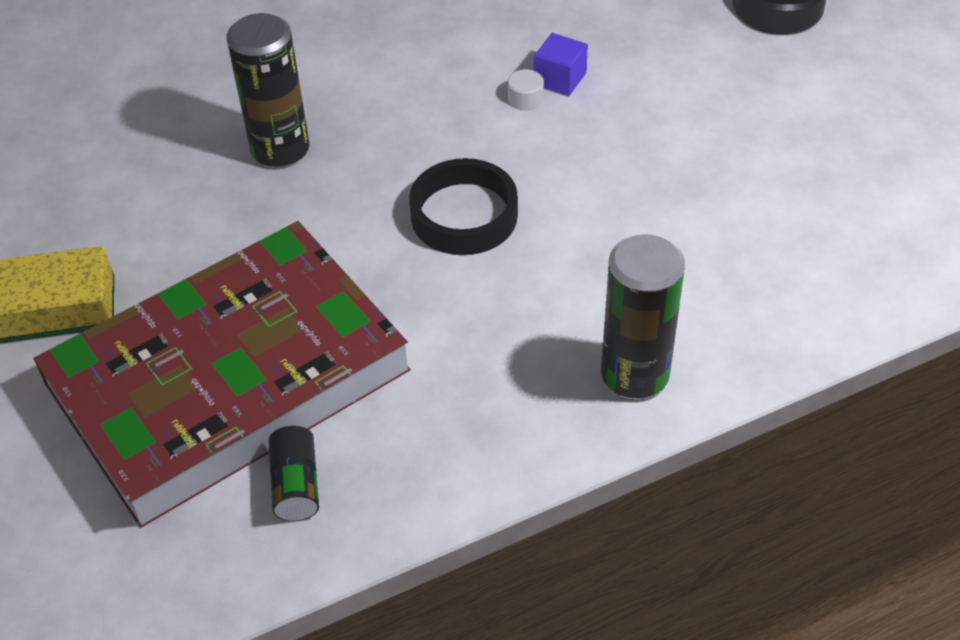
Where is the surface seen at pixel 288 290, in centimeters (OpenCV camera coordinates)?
(-15.0, -2.3, 106.2)

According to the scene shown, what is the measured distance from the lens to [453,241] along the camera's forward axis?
3.663 feet

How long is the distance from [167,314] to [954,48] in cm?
77.0

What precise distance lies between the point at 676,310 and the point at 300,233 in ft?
1.058

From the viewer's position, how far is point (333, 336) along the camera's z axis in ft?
3.383

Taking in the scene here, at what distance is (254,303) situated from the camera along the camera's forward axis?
1054mm

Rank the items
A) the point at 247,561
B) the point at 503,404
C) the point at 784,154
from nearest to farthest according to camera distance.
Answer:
the point at 247,561
the point at 503,404
the point at 784,154

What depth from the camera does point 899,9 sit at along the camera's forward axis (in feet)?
4.330

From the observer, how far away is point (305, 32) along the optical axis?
1320 millimetres

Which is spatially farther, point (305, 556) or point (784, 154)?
point (784, 154)

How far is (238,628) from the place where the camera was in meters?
0.917

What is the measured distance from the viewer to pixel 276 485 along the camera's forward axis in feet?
3.135

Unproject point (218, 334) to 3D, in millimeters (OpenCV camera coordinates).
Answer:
(-200, 11, 1035)

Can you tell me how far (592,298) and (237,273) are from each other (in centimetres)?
28.4

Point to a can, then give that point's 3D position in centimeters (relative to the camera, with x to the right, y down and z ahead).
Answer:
[269,89], at (-17.5, -19.1, 112.7)

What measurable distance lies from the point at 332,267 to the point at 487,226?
0.134 metres

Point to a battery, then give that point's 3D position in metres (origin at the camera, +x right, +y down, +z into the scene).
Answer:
(293, 473), at (-0.131, 0.108, 0.956)

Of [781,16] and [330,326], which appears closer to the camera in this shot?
[330,326]

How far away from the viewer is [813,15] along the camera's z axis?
50.74 inches
